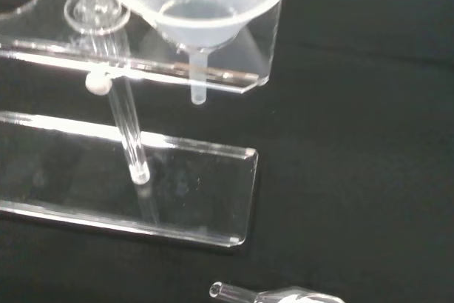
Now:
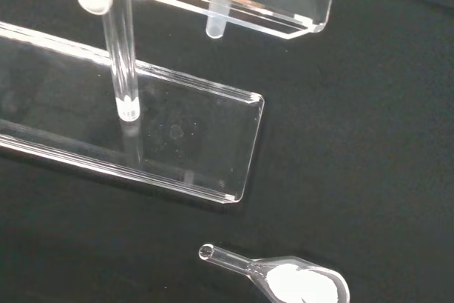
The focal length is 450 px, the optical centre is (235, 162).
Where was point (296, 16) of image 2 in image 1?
[247, 74]
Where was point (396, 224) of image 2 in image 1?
[391, 251]
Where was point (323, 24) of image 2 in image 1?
[267, 78]
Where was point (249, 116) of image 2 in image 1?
[245, 169]
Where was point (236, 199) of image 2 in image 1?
[240, 241]
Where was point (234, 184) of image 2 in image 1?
[236, 229]
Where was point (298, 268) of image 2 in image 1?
[298, 296]
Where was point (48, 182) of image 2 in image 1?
[75, 243]
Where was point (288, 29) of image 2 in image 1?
[242, 85]
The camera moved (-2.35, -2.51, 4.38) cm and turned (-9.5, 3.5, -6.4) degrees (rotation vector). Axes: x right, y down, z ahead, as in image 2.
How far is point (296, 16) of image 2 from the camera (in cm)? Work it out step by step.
In image 1: (247, 74)
Lens distortion: small
With the camera's turn undone = (247, 74) rotated by (9.5, -3.5, 6.4) degrees = (234, -6)
Shift in x = 234 - 296 = -62 px
Pixels from centre = 234 - 235 = -1 px
Depth = (focal length * move right - pixels from centre * move ahead) / shift = (450 * (-2.35) - (-1) * 4.38) / (-62) = (-1057.5 - (-4.38)) / (-62) = -1053.12 / (-62) = 17.0 cm
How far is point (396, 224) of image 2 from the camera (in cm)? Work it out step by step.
In image 1: (391, 251)
Lens distortion: small
With the camera's turn undone = (391, 251) rotated by (9.5, -3.5, 6.4) degrees = (352, 189)
Shift in x = 352 - 396 = -44 px
Pixels from centre = 352 - 235 = 117 px
Depth = (focal length * move right - pixels from centre * move ahead) / shift = (450 * (-2.35) - 117 * 4.38) / (-44) = (-1057.5 - 512.46) / (-44) = -1569.96 / (-44) = 35.7 cm
